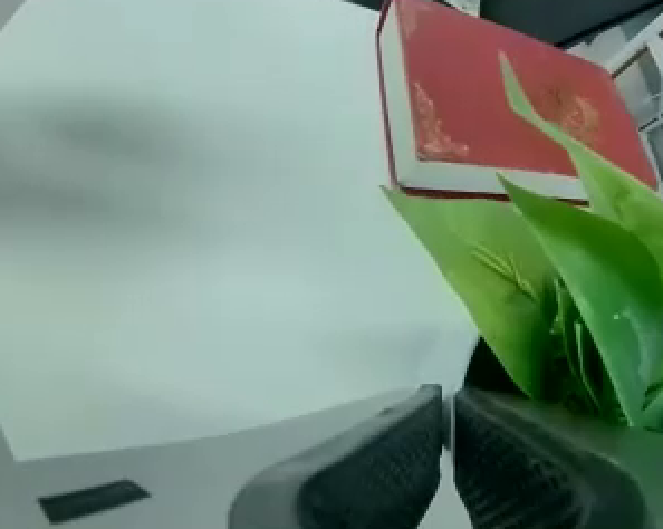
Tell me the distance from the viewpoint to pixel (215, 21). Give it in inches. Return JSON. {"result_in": 9.7}
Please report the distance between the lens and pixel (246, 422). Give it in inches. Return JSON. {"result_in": 7.2}
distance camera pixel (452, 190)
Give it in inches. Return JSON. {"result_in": 9.0}
